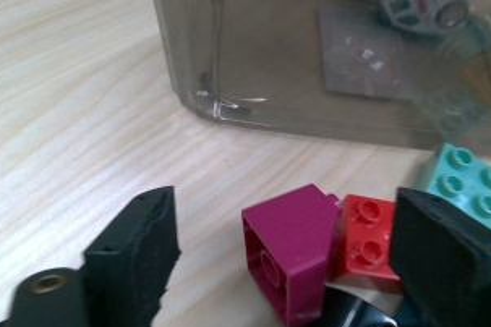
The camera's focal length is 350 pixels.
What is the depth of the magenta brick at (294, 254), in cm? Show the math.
Physical size ≈ 4.5 cm
Endpoints: (288, 193), (302, 324)
Size in pixels = √((302 − 288)² + (324 − 193)²) = 132 px
Depth = focal length × physical size / size in pixels = 350 × 4.5 / 132 = 11.9 cm
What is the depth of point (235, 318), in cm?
13.0
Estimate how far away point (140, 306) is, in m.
0.07
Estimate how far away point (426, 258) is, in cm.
8.2
